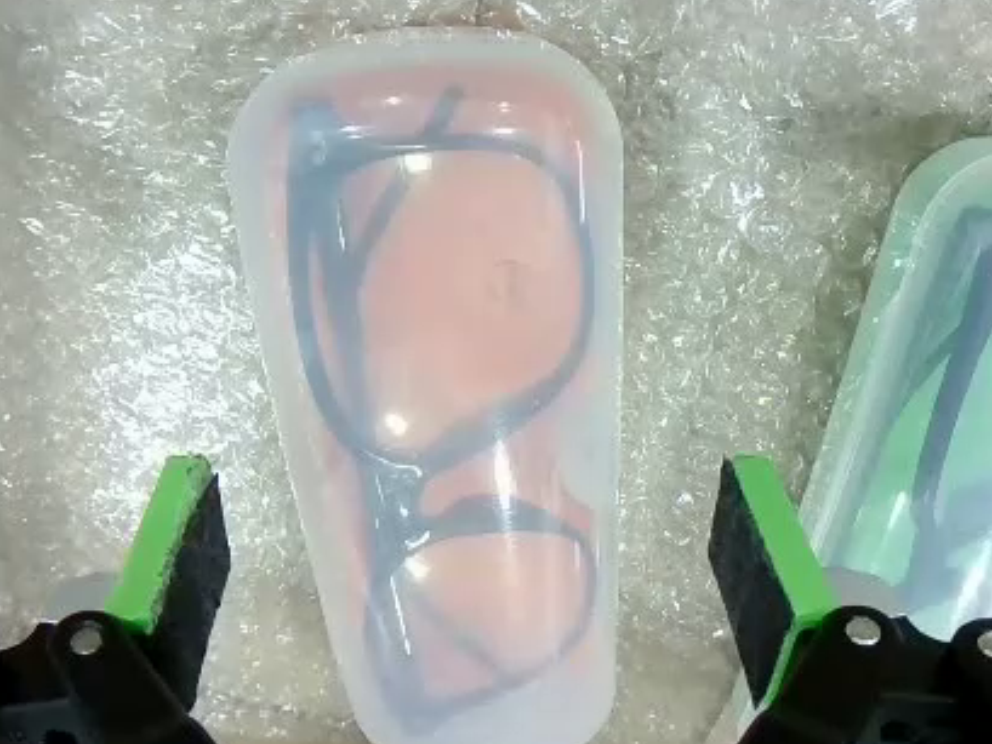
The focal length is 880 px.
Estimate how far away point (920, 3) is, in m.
0.14
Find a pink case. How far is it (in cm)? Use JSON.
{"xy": [447, 384], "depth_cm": 16.3}
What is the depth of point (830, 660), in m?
0.09
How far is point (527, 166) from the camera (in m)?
0.15
